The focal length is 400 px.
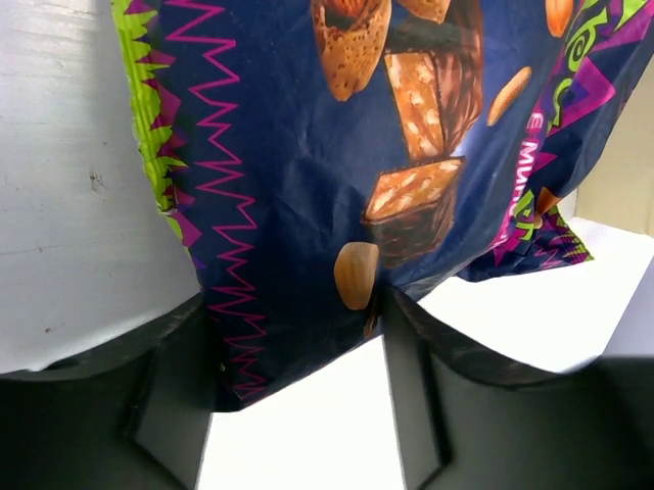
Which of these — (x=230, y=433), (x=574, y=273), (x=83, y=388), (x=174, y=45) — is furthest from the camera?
(x=574, y=273)

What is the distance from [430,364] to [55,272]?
0.372 feet

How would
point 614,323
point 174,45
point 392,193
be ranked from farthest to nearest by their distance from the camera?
point 614,323 > point 392,193 > point 174,45

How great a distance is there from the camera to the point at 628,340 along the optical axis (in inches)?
28.43

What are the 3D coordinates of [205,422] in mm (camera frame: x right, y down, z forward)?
(-33, 50, 115)

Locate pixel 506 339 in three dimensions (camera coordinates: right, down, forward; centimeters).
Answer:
(18.0, 8.7, 38.5)

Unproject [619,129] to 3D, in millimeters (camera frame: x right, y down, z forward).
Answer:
(215, -86, 284)

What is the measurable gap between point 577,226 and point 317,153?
0.375 m

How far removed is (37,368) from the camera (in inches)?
5.16

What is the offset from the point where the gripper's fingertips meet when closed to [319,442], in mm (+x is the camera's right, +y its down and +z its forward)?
(5, 109, 109)

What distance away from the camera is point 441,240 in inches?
5.02

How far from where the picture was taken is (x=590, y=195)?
0.343 meters

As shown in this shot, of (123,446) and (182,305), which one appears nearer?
(123,446)

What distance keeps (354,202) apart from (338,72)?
3.1 centimetres

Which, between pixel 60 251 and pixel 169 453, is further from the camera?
pixel 60 251

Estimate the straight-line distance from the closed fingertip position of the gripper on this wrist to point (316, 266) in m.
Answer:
0.042

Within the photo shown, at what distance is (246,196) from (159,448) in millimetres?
58

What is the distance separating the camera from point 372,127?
96mm

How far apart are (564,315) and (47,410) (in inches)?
21.18

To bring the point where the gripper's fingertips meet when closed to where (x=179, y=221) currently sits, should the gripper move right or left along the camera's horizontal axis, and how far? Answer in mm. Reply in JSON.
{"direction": "left", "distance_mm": 30}

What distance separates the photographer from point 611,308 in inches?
23.85

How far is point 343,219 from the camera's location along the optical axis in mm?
105

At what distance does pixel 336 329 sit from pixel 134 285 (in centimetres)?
7.3

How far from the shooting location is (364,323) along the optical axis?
5.15 inches

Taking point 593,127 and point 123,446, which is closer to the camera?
point 123,446

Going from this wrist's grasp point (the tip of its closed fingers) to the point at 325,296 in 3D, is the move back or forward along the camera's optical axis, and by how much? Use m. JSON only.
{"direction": "back", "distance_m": 0.033}

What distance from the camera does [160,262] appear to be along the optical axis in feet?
0.466
